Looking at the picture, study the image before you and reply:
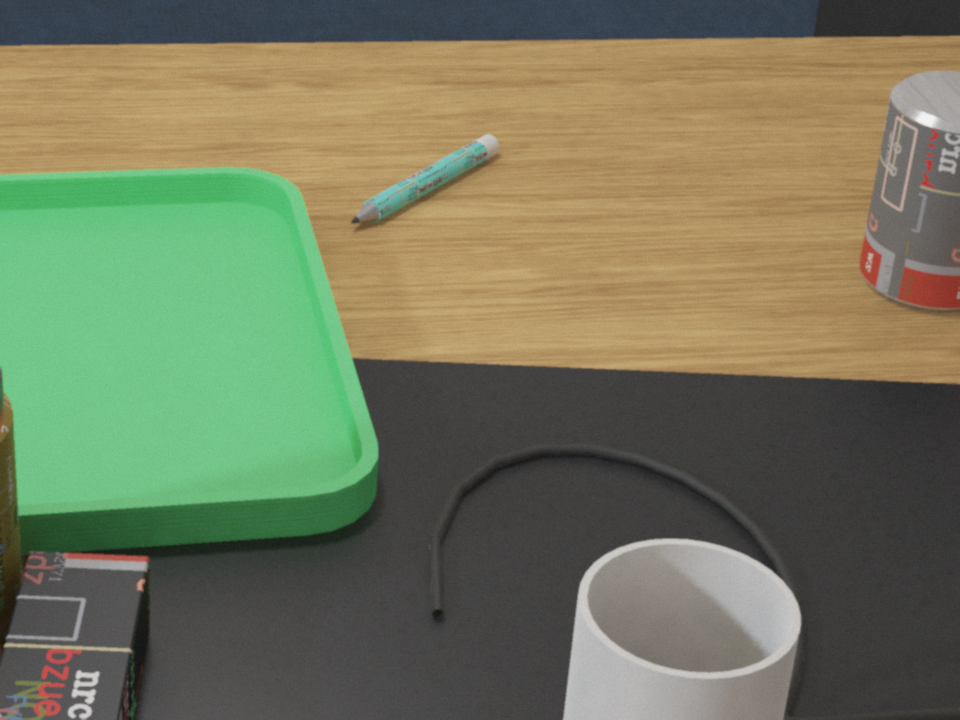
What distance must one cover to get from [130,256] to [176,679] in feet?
1.102

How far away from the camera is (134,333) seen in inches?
41.87

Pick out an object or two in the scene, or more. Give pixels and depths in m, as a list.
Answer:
- mug [682,630]: 0.791 m

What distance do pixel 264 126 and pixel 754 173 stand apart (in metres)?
0.291

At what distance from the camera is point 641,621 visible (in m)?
0.787

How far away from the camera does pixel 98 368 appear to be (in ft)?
3.393

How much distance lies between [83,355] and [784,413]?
341mm

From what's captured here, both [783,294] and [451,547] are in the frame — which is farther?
[783,294]

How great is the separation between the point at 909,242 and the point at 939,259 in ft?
0.059

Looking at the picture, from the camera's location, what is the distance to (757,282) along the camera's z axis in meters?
1.161

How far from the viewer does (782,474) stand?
39.51 inches

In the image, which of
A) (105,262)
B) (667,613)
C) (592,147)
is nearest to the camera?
(667,613)

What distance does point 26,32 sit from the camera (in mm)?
3105

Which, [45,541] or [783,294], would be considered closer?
[45,541]

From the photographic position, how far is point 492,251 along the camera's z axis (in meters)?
1.170

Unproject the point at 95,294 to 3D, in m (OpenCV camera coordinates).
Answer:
(-0.195, -0.033, 1.093)

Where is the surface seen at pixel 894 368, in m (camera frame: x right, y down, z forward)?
(0.210, 0.004, 1.095)

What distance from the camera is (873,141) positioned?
1.322m
